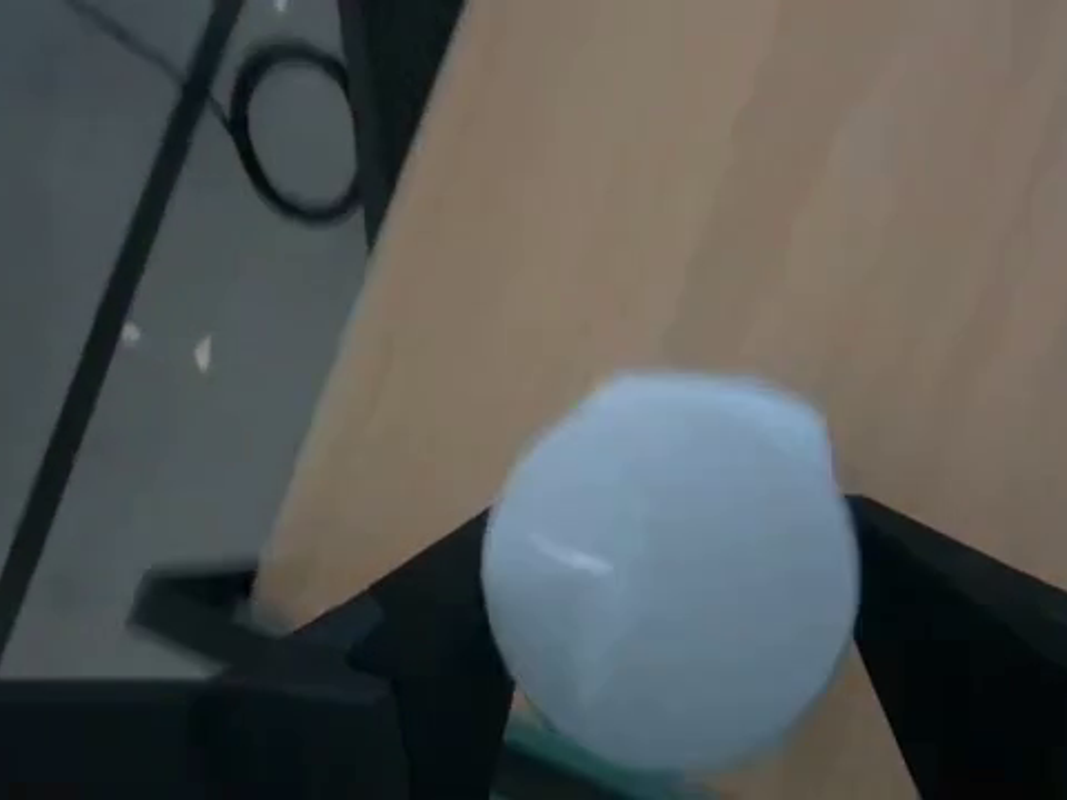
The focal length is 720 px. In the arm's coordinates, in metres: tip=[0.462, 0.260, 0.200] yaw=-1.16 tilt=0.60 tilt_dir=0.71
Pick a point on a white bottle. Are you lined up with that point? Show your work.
White bottle: at (667, 565)
Where the gripper would land if lowered vertically: (686, 532)
Offset right in the image ≈ 0.002 m
Offset up in the image ≈ -0.005 m
Image right, in the arm's axes = (cos(yaw), sin(yaw)) = (cos(-1.16), sin(-1.16)) = (0.399, -0.917)
Image up, in the arm's axes = (-sin(yaw), cos(yaw)) = (0.917, 0.399)
Move = offset right × image right + offset up × image up = 0.002 × (0.399, -0.917) + (-0.005) × (0.917, 0.399) = (-0.004, -0.004) m
New position = tip + move = (0.462, 0.260) + (-0.004, -0.004) = (0.458, 0.256) m
Distance to move = √((-0.004)² + (-0.004)²) = 0.006 m
Lined up (within 0.02 m)? 0.006 < 0.02, so yes
